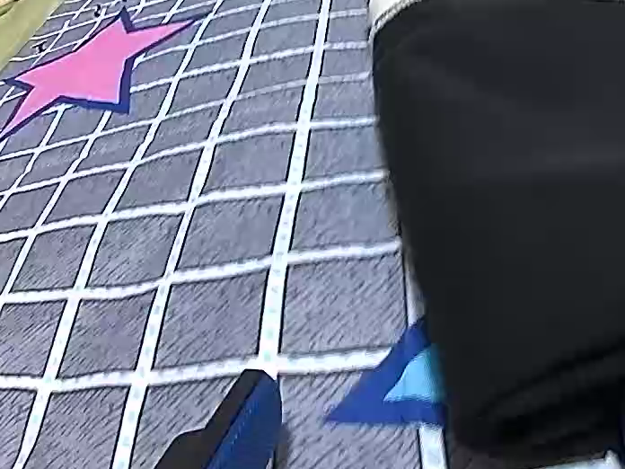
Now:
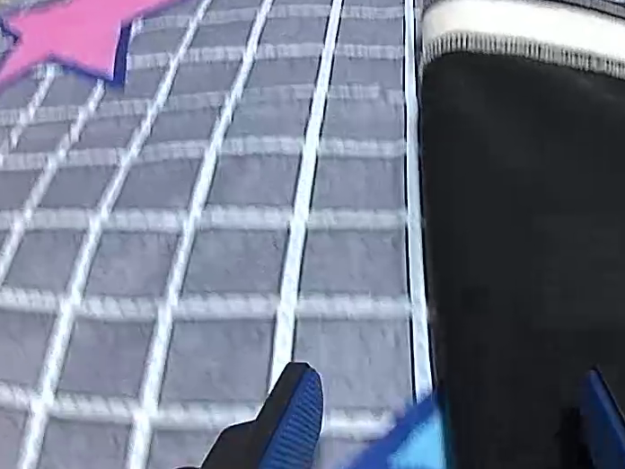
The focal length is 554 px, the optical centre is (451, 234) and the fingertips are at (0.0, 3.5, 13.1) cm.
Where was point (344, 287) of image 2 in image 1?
[336, 236]
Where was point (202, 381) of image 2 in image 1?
[196, 339]
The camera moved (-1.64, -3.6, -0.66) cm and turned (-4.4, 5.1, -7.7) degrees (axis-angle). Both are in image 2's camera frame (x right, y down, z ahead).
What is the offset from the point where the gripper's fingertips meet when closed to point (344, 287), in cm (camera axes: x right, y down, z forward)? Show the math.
Same point in image 1: (336, 236)
Lens distortion: small
Corrected for the turn = (336, 236) rotated by (4.4, -5.1, 7.7) degrees = (287, 174)
Disparity in y = 174 - 287 = -113 px
Pixels from centre = 174 - 234 = -60 px
Depth = (focal length × move down - pixels from centre × move ahead) / disparity = (554 × (-3.6) - (-60) × (-0.66)) / (-113) = (-1994.4 - 39.6) / (-113) = -2034 / (-113) = 18.0 cm
Right of the camera = (x - centre x) × depth / focal length = (344 - 451) × 18.0 / 554 = -3.5 cm
Down from the camera = (y - centre y) × depth / focal length = (287 - 234) × 18.0 / 554 = 1.7 cm
Offset = (right, down, depth) - fingertips = (-3.5, 1.7, 18.0) - (0.0, 3.5, 13.1) = (-3.5, -1.8, 4.9) cm
Between the fingers? no
